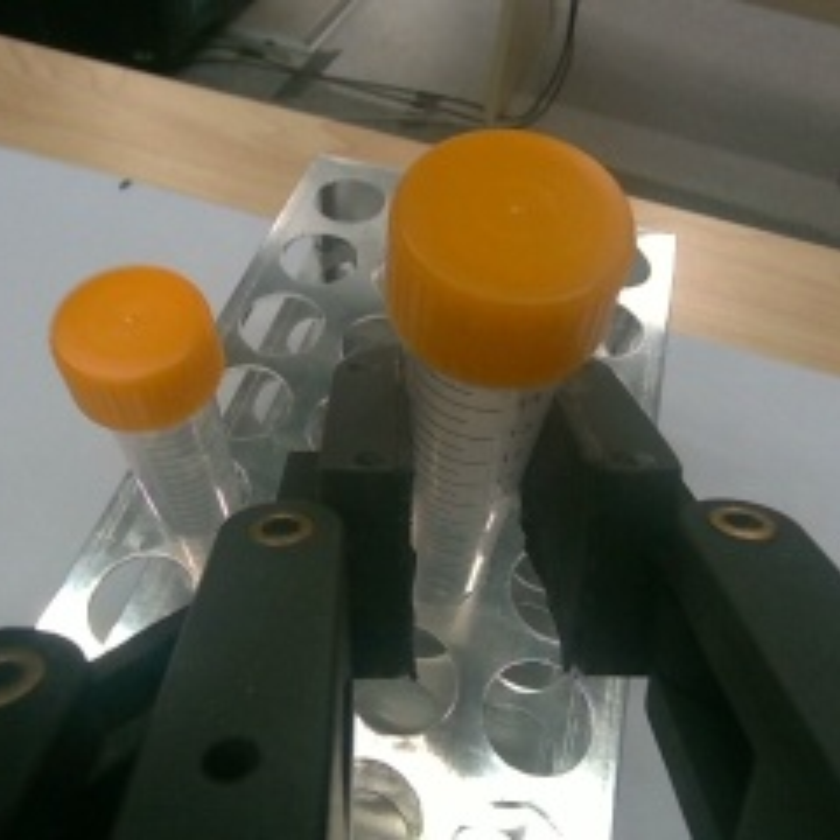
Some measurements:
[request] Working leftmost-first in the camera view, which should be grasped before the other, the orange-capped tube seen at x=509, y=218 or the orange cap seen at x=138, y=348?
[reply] the orange cap
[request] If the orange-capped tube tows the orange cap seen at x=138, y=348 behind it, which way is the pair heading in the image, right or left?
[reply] right
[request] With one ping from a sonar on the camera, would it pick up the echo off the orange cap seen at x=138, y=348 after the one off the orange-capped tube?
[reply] yes
